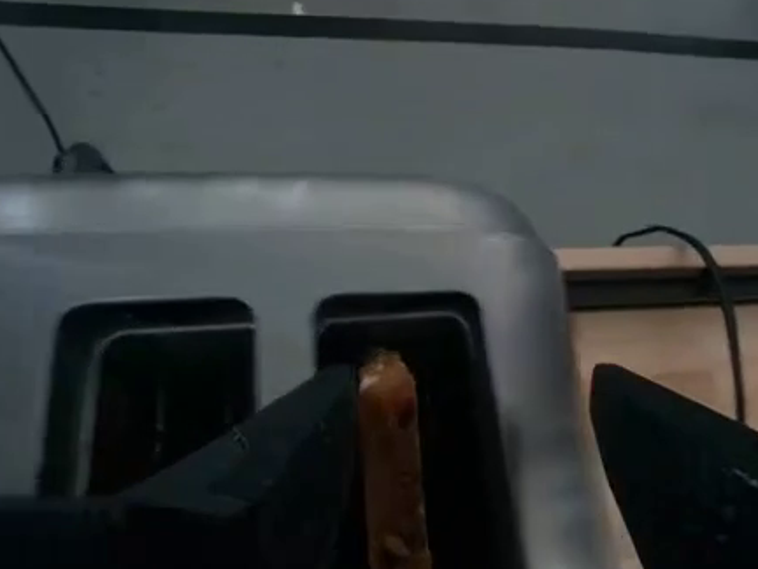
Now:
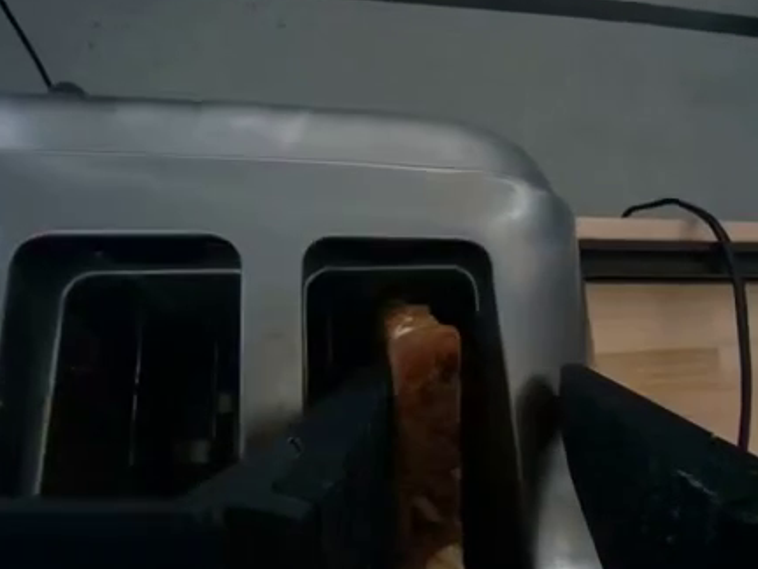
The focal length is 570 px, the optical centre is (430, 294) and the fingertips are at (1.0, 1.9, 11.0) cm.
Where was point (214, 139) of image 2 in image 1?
[221, 211]
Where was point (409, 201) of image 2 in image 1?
[405, 258]
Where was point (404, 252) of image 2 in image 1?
[402, 304]
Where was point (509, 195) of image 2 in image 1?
[497, 248]
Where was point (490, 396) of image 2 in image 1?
[480, 431]
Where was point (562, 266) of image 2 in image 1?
[547, 310]
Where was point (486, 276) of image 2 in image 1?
[477, 322]
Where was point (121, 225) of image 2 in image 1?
[145, 293]
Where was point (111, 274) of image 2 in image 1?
[141, 333]
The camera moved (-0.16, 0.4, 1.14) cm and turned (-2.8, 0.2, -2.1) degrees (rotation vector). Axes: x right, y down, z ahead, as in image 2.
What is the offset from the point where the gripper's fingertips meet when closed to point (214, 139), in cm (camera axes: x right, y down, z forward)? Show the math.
Same point in image 1: (221, 211)
Lens distortion: small
With the camera's turn undone = (221, 211) rotated by (2.8, -0.2, 2.1) degrees = (221, 174)
Parallax in y = 174 - 139 = 35 px
Pixels from centre = 174 - 294 = -120 px
Depth = (focal length * move down - pixels from centre * move ahead) / parallax = (570 * 0.4 - (-120) * 1.14) / 35 = (228 - (-136.8)) / 35 = 364.8 / 35 = 10.4 cm
Right of the camera = (x - centre x) * depth / focal length = (214 - 430) * 10.4 / 570 = -3.9 cm
Down from the camera = (y - centre y) * depth / focal length = (139 - 294) * 10.4 / 570 = -2.8 cm
Offset = (right, down, depth) - fingertips = (-3.9, -2.8, 10.4) - (1.0, 1.9, 11.0) = (-4.9, -4.7, -0.6) cm
Between the fingers? no
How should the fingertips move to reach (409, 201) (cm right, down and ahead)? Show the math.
Same point in image 1: (405, 258)
Lens distortion: small
With the camera's turn undone = (405, 258) rotated by (2.8, -0.2, 2.1) degrees = (405, 229)
Parallax in y = 229 - 201 = 28 px
Pixels from centre = 229 - 294 = -65 px
Depth = (focal length * move down - pixels from centre * move ahead) / parallax = (570 * 0.4 - (-65) * 1.14) / 28 = (228 - (-74.1)) / 28 = 302.1 / 28 = 10.8 cm
Right of the camera = (x - centre x) * depth / focal length = (409 - 430) * 10.8 / 570 = -0.4 cm
Down from the camera = (y - centre y) * depth / focal length = (201 - 294) * 10.8 / 570 = -1.8 cm
Offset = (right, down, depth) - fingertips = (-0.4, -1.8, 10.8) - (1.0, 1.9, 11.0) = (-1.4, -3.7, -0.2) cm
Between the fingers? no
